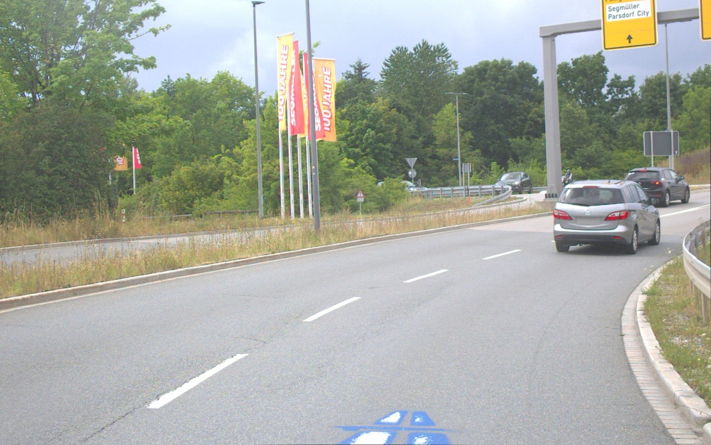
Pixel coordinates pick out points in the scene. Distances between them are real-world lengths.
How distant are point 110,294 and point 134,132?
22470 millimetres

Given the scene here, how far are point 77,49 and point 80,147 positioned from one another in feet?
19.0

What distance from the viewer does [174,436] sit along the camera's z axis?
26.4 feet

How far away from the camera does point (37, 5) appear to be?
39.4m

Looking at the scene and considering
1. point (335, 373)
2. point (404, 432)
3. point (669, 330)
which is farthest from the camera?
point (669, 330)

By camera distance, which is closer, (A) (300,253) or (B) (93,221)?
(A) (300,253)

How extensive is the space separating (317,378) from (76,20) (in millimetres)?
33928

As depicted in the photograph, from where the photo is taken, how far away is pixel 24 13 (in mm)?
39322

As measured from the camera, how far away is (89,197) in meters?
38.0

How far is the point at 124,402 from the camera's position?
929cm

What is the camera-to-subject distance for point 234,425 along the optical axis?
8404 mm

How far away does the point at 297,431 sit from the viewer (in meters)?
8.17

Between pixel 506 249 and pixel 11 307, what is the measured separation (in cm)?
1534

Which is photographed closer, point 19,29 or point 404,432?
point 404,432

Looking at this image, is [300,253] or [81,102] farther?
[81,102]

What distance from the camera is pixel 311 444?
309 inches

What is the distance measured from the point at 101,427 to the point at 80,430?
182mm

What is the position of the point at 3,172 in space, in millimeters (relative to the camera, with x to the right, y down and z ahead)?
(-9673, -1256, 35107)

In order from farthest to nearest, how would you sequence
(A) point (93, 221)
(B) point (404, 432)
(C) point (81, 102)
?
(C) point (81, 102) → (A) point (93, 221) → (B) point (404, 432)

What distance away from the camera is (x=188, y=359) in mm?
11581

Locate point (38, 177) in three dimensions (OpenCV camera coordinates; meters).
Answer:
(-9.09, -1.18, 36.66)

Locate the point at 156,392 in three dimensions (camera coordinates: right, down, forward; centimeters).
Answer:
(-153, 134, 983)

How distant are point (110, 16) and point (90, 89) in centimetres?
260
